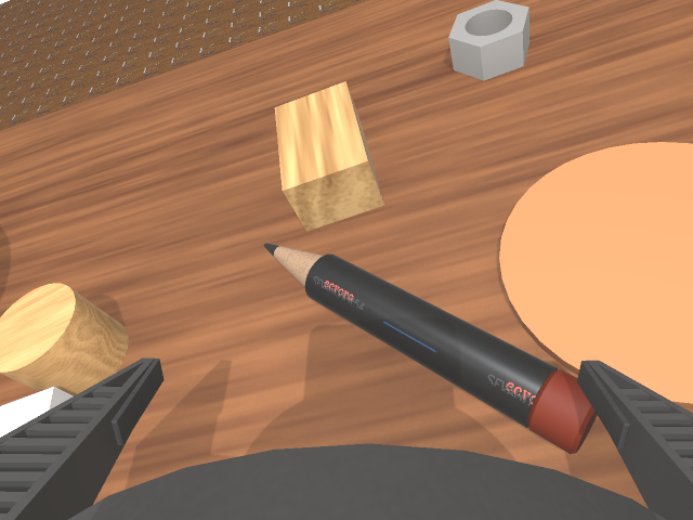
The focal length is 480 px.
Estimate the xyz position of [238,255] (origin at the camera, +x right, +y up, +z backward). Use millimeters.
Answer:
(-44, 2, -200)

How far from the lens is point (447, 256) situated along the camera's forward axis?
167 mm

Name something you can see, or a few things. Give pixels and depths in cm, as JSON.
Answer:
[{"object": "coaster", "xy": [675, 272], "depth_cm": 13.4}, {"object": "nut", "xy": [494, 48], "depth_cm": 20.5}, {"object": "marker", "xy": [448, 347], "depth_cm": 12.9}, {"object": "cylinder", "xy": [56, 341], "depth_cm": 16.2}, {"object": "block", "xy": [325, 158], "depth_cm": 18.1}]

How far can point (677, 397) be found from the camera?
0.116 m

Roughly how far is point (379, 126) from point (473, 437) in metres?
0.144

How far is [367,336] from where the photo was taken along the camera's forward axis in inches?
6.24

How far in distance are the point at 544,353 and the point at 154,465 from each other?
125mm

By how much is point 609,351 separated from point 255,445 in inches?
4.16

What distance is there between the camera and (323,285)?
15.7 cm

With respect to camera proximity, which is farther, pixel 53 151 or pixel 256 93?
pixel 53 151

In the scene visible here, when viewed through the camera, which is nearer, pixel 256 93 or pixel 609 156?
pixel 609 156

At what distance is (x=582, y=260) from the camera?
0.477ft

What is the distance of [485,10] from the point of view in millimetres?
219

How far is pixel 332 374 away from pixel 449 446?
43 mm

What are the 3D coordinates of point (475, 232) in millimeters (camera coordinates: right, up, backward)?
(46, 10, -169)

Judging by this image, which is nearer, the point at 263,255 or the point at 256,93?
the point at 263,255

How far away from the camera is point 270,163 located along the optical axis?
0.230m

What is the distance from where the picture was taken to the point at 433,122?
21.1 cm
